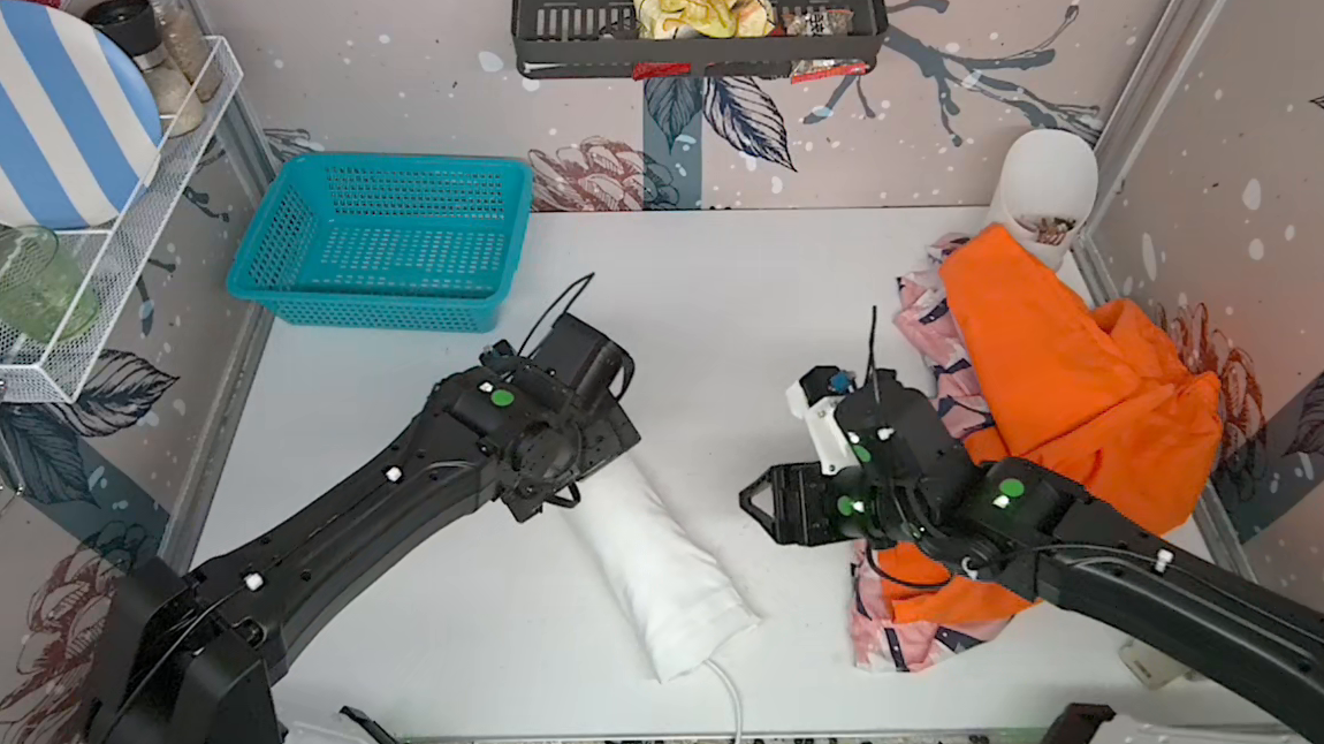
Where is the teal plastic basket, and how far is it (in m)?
(418, 243), 1.214 m
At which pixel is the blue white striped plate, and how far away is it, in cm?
(36, 116), 74.5 cm
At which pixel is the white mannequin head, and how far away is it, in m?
(1048, 182), 1.123 m
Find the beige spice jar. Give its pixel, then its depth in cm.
(185, 78), 86.9 cm
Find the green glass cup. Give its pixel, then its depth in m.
(23, 275), 0.718 m
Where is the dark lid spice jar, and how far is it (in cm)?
(129, 19), 80.5 cm
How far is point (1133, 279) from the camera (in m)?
1.165
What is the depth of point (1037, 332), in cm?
100.0
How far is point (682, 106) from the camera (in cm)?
116.4
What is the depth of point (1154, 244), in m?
1.125
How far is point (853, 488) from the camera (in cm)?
67.3
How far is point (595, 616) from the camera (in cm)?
86.6
